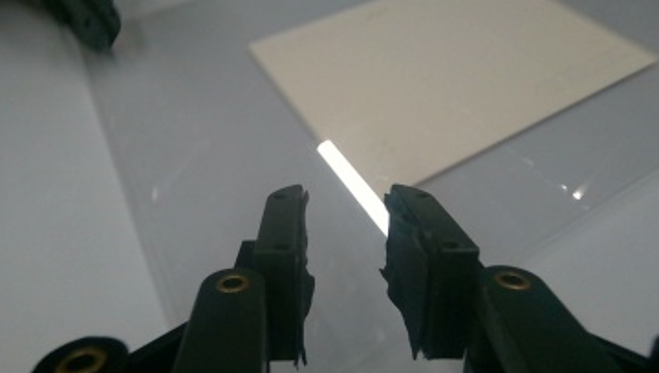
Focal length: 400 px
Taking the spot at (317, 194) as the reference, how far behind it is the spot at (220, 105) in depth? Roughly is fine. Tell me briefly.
Close to 4 centimeters.
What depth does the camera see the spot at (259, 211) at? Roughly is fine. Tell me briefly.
About 17 centimeters from the camera.
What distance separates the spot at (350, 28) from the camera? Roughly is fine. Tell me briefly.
Approximately 26 centimeters.
